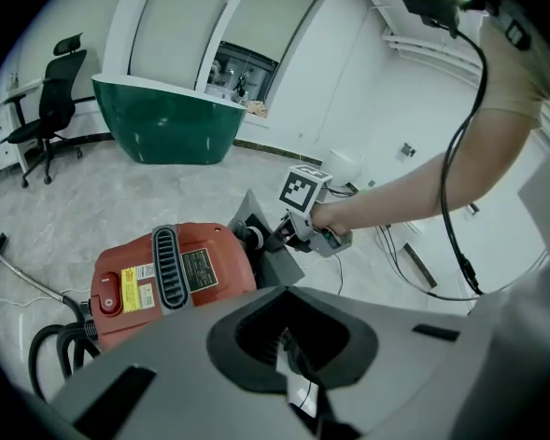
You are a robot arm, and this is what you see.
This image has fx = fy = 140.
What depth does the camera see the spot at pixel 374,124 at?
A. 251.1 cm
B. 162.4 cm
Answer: B
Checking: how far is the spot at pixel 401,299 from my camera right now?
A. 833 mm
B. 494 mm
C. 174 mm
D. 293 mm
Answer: A
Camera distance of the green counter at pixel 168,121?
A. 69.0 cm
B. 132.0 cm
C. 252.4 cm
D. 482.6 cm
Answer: A
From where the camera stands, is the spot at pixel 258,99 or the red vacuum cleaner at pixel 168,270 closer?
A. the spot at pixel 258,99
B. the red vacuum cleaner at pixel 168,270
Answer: B
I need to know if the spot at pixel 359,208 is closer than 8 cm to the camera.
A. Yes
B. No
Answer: B
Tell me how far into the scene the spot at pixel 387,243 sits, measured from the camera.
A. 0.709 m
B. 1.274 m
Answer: B
